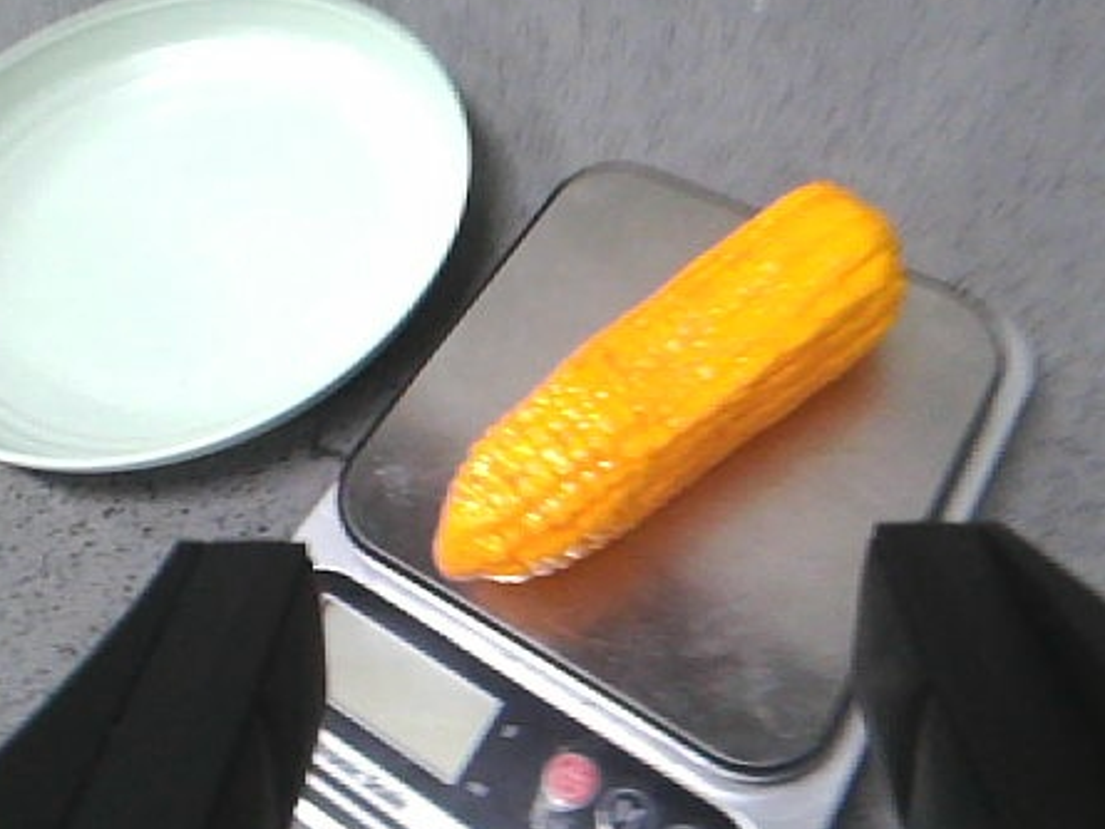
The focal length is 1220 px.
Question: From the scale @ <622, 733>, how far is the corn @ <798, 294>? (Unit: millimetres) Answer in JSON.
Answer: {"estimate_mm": 109}

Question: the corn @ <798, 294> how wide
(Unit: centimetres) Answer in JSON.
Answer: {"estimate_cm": 4}

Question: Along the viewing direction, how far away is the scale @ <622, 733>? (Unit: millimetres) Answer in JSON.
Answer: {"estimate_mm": 283}

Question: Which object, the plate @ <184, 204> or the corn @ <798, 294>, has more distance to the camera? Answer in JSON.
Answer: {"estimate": "plate"}

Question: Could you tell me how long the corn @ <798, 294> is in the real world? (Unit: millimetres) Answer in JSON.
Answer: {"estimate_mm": 132}

